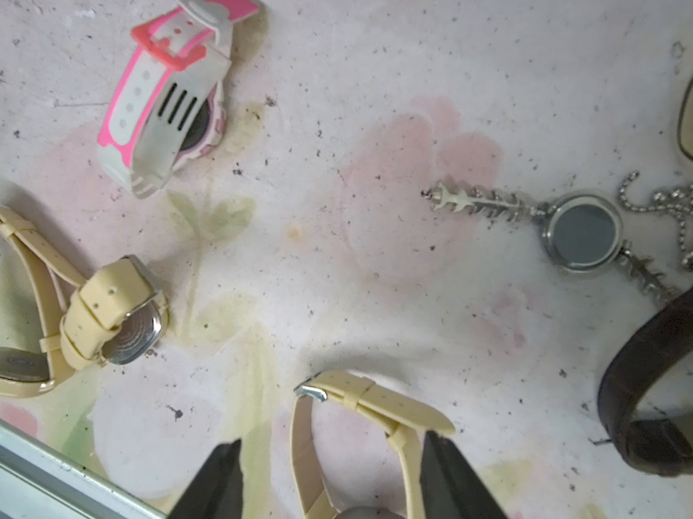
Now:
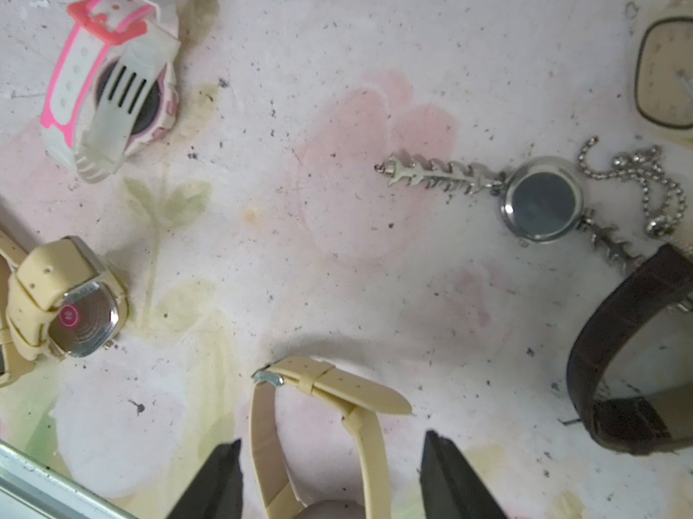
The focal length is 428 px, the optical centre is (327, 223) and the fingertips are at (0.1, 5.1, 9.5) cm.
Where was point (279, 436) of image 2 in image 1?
[315, 445]
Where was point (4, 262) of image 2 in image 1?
[46, 269]
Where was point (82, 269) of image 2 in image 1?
[142, 289]
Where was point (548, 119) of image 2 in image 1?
[591, 152]
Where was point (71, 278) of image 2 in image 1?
[133, 299]
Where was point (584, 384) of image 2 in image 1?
[618, 409]
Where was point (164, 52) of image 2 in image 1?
[215, 71]
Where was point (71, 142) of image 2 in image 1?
[128, 162]
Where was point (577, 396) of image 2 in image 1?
[609, 418]
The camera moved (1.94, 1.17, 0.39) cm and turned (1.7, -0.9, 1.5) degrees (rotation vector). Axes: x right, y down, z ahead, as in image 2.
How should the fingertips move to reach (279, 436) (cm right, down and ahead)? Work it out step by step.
In image 1: (315, 445)
Lens distortion: small
Without the rotation = (315, 445) rotated by (-1.7, 0.9, -1.5) degrees = (328, 461)
Parallax in x = 328 − 279 = 49 px
Pixels from centre = 328 − 327 = 1 px
Depth = (focal length × move right − pixels from centre × move ahead) ÷ parallax = (428 × 1.94 − 1 × 0.39) ÷ 49 = (830.32 − 0.39) ÷ 49 = 829.93 ÷ 49 = 16.9 cm
Right of the camera ≈ -1.9 cm
Down from the camera ≈ 7.9 cm
Offset = (right, down, depth) − fingertips = (-1.9, 7.9, 16.9) − (0.1, 5.1, 9.5) = (-2.0, 2.8, 7.4) cm
Between the fingers? no
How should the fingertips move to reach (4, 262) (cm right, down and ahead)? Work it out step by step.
In image 1: (46, 269)
Lens distortion: small
Without the rotation = (46, 269) rotated by (-1.7, 0.9, -1.5) degrees = (56, 289)
Parallax in x = 56 − 4 = 52 px
Pixels from centre = 56 − 327 = -271 px
Depth = (focal length × move right − pixels from centre × move ahead) ÷ parallax = (428 × 1.94 − (-271) × 0.39) ÷ 52 = (830.32 − (-105.69)) ÷ 52 = 936.01 ÷ 52 = 18.0 cm
Right of the camera ≈ -13.7 cm
Down from the camera ≈ 1.5 cm
Offset = (right, down, depth) − fingertips = (-13.7, 1.5, 18.0) − (0.1, 5.1, 9.5) = (-13.8, -3.6, 8.5) cm
Between the fingers? no
